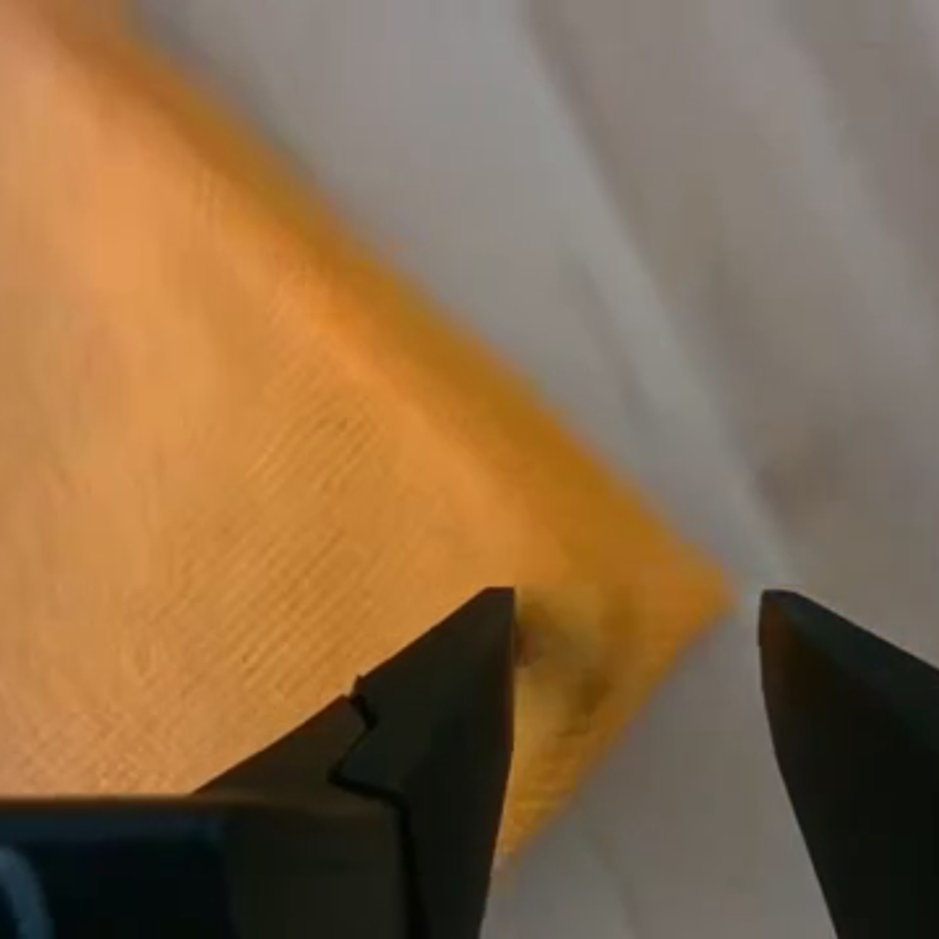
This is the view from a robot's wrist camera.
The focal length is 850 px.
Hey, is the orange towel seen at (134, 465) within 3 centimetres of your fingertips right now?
No
